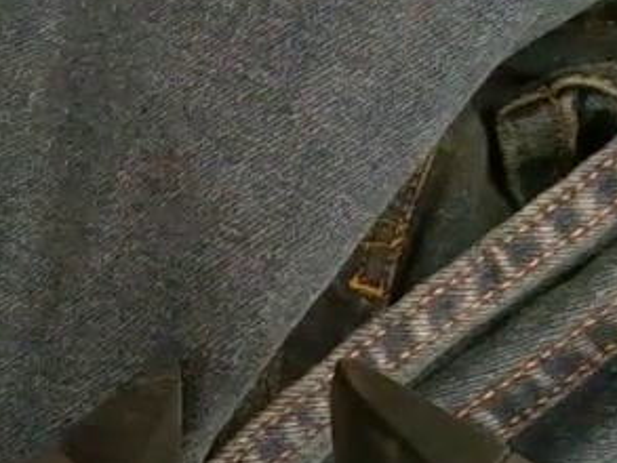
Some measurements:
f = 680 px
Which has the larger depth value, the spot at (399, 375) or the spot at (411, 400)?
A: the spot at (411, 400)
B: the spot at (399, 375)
B
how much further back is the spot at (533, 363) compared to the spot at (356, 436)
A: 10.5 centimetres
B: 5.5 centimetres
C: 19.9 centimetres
B
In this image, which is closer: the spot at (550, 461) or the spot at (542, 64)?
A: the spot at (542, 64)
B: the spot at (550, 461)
B
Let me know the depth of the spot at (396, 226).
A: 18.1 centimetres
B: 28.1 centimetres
A
